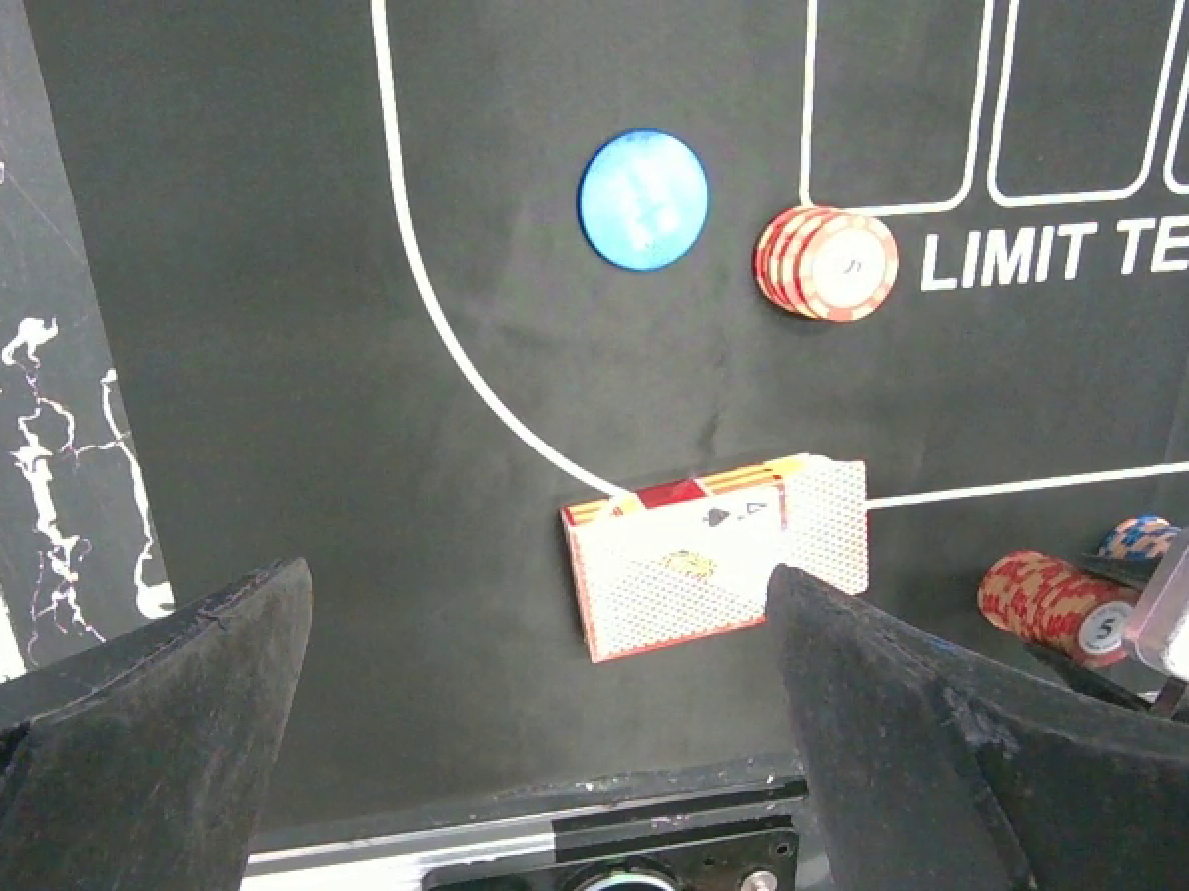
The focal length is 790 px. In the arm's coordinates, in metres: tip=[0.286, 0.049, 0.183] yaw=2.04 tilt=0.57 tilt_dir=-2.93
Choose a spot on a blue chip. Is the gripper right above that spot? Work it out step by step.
Blue chip: at (644, 190)
Spot straight below the gripper: (473, 394)
Offset right in the picture ≈ 0.064 m
Offset up in the picture ≈ 0.075 m
Picture right, in the arm's axes = (cos(yaw), sin(yaw)) = (cos(2.04), sin(2.04)) = (-0.452, 0.892)
Picture up, in the arm's axes = (-sin(yaw), cos(yaw)) = (-0.892, -0.452)
Move = offset right × picture right + offset up × picture up = 0.064 × (-0.452, 0.892) + 0.075 × (-0.892, -0.452) = (-0.096, 0.023) m
Target = tip + move = (0.286, 0.049) + (-0.096, 0.023) = (0.190, 0.072) m
Distance to move = √((-0.096)² + 0.023²) = 0.099 m
Lined up (within 0.02 m)? 0.099 ≥ 0.02, so no
